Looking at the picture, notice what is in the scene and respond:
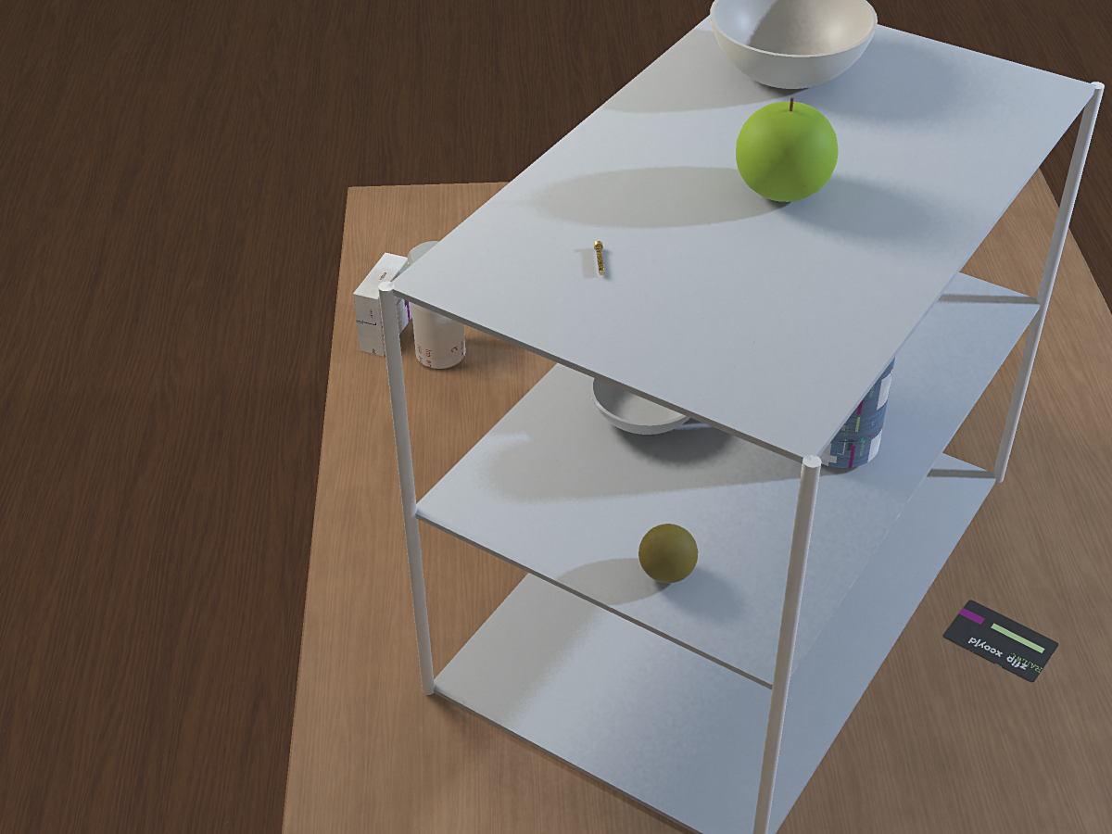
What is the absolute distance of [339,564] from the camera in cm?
143.7

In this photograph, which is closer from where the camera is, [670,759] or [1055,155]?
[670,759]

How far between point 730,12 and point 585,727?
597 millimetres

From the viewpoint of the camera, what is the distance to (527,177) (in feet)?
3.717

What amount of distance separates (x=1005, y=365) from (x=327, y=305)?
155.2 cm

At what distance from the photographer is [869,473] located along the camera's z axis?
1.206m

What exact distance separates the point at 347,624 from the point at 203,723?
2.938 ft

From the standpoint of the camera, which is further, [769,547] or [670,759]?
[670,759]

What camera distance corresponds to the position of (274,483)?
254.3cm

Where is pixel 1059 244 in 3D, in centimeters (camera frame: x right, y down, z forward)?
(42.8, -14.7, 131.8)

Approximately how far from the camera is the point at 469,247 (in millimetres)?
1069

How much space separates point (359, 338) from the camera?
1.655 m

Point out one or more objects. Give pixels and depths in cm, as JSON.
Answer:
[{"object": "bowl", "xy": [792, 37], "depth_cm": 126.5}, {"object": "card", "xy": [1001, 640], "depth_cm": 136.2}]

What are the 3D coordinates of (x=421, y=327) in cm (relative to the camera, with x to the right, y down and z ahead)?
(-14.0, -9.3, 160.7)

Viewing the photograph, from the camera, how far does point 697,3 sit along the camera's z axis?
3.757m

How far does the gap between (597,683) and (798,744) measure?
0.176 m

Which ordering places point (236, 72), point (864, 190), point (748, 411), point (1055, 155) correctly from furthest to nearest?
point (236, 72), point (1055, 155), point (864, 190), point (748, 411)

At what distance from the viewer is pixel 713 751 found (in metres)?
1.272
